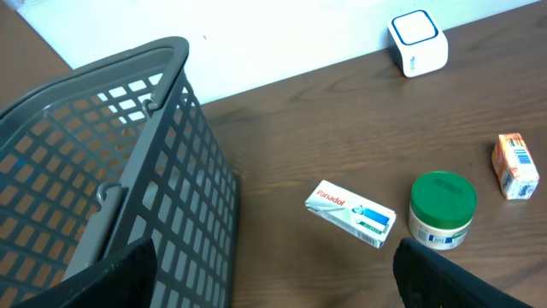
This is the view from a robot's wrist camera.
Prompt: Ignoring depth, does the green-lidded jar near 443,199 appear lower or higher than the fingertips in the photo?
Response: Higher.

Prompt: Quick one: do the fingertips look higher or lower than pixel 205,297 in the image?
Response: Higher.

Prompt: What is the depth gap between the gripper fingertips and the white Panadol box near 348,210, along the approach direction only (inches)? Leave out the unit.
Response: 9.8

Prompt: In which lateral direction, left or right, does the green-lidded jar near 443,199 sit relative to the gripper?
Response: right

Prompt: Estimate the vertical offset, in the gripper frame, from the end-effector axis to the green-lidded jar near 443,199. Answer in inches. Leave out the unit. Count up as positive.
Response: -4.3

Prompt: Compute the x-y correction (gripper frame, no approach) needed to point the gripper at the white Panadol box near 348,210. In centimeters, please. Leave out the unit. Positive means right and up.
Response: [+10.4, -17.3]

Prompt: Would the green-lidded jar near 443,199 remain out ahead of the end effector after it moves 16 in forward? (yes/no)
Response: No.

